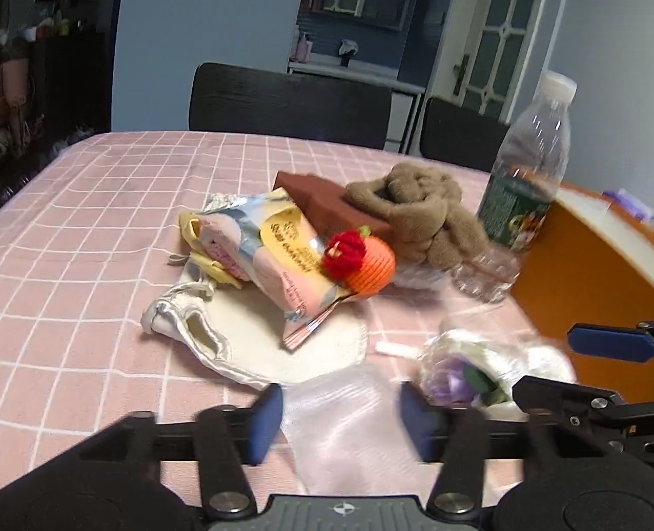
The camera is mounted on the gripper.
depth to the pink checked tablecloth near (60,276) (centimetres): 27.3
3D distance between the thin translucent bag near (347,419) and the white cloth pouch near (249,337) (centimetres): 9.1
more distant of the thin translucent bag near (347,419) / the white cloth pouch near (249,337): white cloth pouch
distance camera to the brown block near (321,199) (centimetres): 33.5
